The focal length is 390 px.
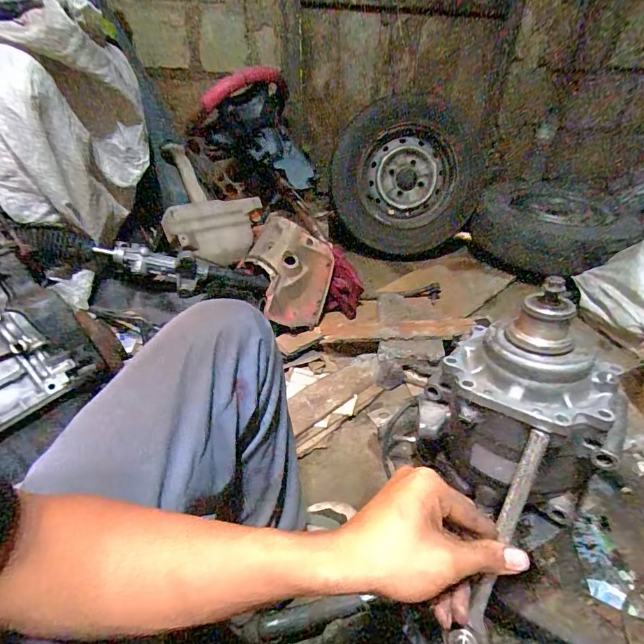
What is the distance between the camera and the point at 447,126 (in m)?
1.334

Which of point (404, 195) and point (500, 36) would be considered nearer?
point (500, 36)

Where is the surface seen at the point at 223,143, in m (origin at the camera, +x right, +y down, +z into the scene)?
(-0.290, -0.528, 1.167)

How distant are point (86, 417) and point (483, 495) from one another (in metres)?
0.385

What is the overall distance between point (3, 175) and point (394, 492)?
38.48 inches

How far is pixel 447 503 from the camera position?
28.8 cm

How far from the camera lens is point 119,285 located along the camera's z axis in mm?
1044

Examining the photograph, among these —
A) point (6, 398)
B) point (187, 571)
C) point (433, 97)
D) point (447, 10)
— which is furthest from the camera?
point (433, 97)

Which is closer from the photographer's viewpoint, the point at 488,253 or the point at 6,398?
the point at 6,398

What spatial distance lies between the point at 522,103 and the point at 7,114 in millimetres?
1370

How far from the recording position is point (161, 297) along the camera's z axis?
3.568 feet

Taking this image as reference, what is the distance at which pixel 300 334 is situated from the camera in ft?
3.498

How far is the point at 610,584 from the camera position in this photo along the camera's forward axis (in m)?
0.660

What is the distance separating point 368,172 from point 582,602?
1308mm

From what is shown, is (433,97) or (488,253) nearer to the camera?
(433,97)

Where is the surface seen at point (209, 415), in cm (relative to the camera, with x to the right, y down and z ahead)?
(-11.9, 9.9, 41.7)

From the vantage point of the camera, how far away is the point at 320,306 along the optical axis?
1154 mm

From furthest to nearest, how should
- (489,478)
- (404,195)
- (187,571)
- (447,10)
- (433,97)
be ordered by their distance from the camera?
(404,195) > (433,97) > (447,10) > (489,478) > (187,571)

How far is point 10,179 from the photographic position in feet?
2.688

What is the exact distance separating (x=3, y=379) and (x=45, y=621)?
0.516 metres

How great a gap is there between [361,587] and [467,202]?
4.667 feet

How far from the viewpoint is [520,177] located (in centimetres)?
139.8

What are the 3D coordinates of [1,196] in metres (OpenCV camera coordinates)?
(-0.679, -0.266, 0.836)
